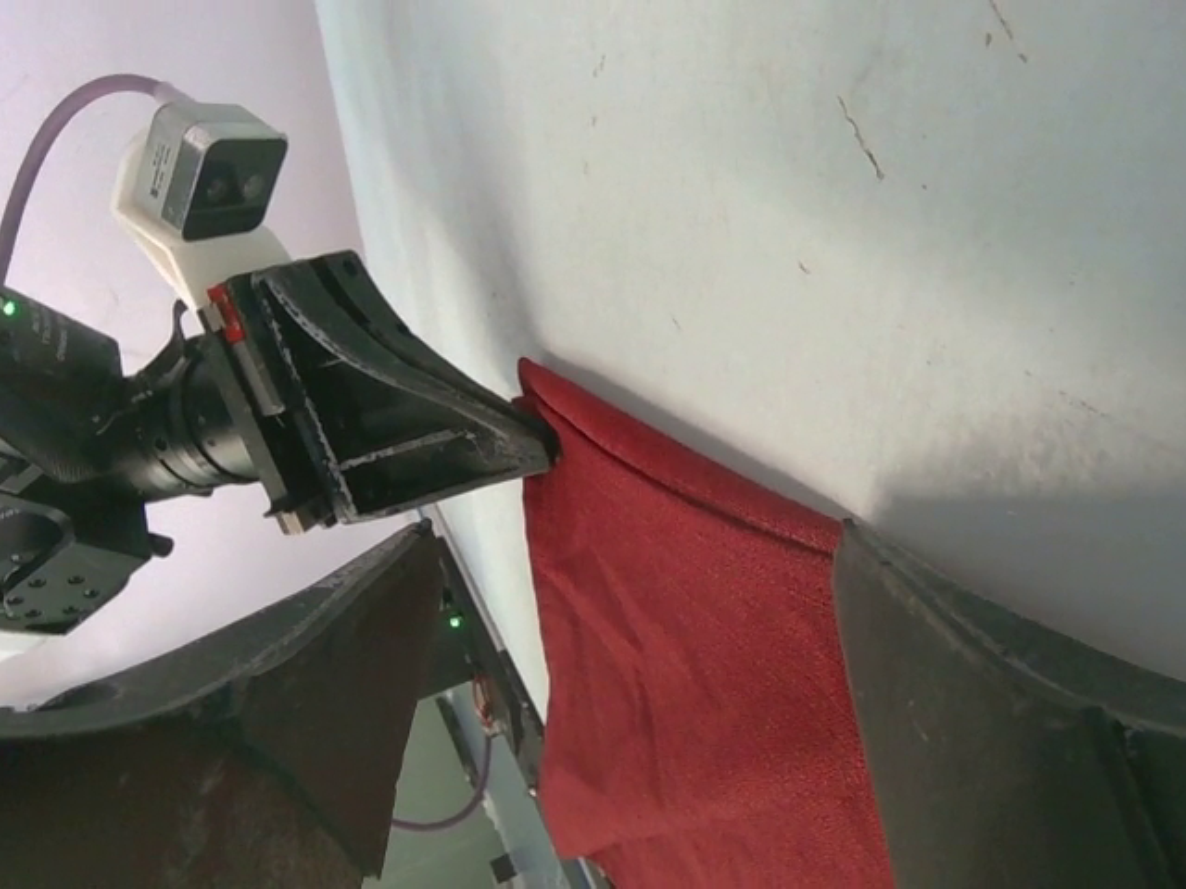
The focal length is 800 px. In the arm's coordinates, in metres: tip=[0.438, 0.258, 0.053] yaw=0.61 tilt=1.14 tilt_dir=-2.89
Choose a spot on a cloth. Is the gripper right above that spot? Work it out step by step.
Cloth: at (705, 791)
Spot straight below the gripper: (813, 480)
Offset right in the picture ≈ -0.013 m
Offset up in the picture ≈ -0.116 m
Picture right, in the arm's axes = (cos(yaw), sin(yaw)) = (cos(0.61), sin(0.61)) = (0.820, 0.573)
Picture up, in the arm's axes = (-sin(yaw), cos(yaw)) = (-0.573, 0.820)
Move = offset right · picture right + offset up · picture up = -0.013 · (0.820, 0.573) + (-0.116) · (-0.573, 0.820) = (0.056, -0.103) m
Target = tip + move = (0.438, 0.258) + (0.056, -0.103) = (0.494, 0.155) m
Distance to move = √(0.056² + (-0.103)²) = 0.117 m
Lined up (within 0.02 m)? 0.117 ≥ 0.02, so no
